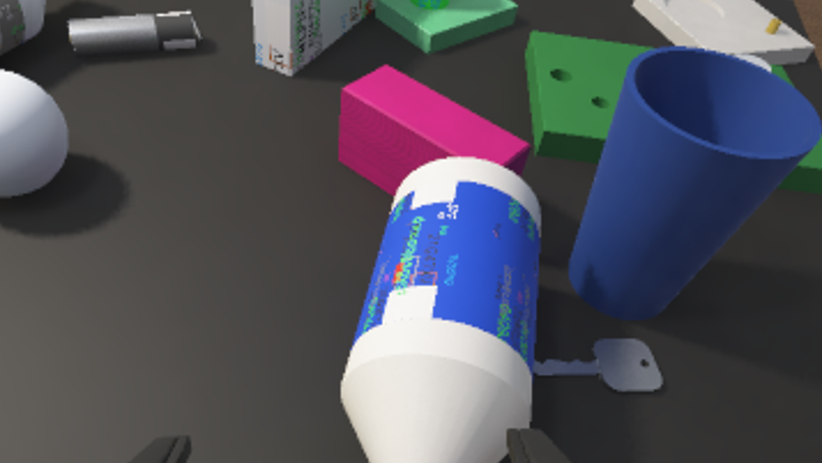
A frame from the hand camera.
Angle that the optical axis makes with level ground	44°
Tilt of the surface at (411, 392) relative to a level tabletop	40°
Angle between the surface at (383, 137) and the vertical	0°
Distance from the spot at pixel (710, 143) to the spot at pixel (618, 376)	10.5cm
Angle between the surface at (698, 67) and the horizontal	84°
